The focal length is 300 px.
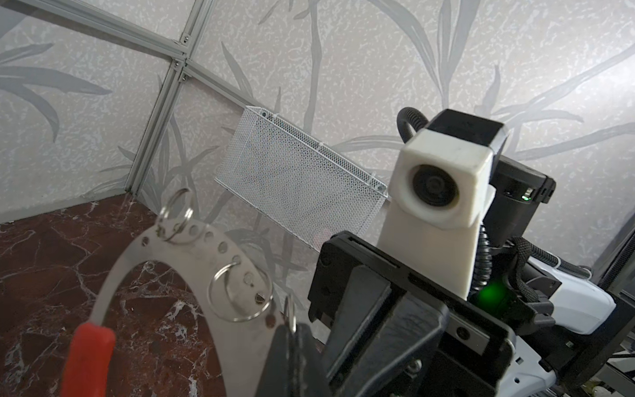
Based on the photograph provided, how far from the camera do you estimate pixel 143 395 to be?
0.433 metres

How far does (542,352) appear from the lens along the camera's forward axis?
417mm

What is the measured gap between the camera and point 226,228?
81.0 cm

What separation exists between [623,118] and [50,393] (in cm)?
101.0

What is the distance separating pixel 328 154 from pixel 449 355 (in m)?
0.568

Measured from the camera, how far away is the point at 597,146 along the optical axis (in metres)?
0.618

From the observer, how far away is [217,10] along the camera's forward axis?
697 mm

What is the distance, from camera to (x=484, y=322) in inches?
6.20

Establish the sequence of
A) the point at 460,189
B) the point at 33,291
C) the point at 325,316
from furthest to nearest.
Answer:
1. the point at 33,291
2. the point at 325,316
3. the point at 460,189

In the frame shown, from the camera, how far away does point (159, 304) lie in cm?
56.3

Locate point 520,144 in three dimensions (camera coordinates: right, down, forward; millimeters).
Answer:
(412, -107, 641)

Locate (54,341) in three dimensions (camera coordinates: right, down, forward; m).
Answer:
(-0.377, 0.190, 0.414)

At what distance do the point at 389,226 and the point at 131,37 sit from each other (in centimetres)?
65.2

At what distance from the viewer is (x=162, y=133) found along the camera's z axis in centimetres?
79.0

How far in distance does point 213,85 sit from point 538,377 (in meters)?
0.775

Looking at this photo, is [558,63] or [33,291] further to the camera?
[558,63]

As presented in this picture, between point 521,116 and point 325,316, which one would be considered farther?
point 521,116
